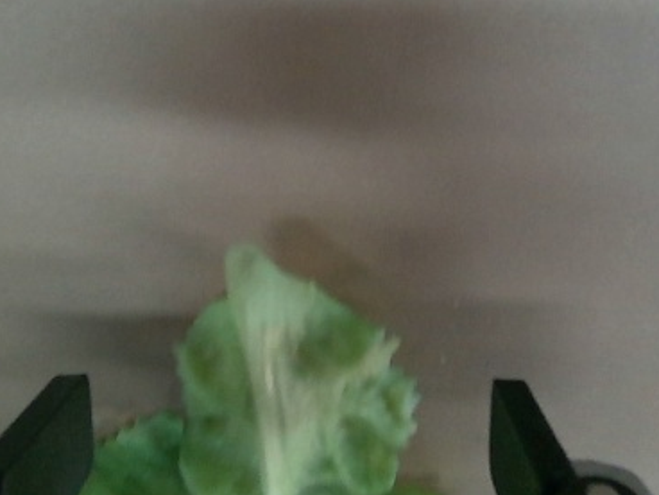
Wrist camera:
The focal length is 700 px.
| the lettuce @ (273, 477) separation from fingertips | 21 millimetres |
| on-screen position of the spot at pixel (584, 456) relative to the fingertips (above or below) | below |
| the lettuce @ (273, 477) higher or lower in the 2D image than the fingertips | lower |
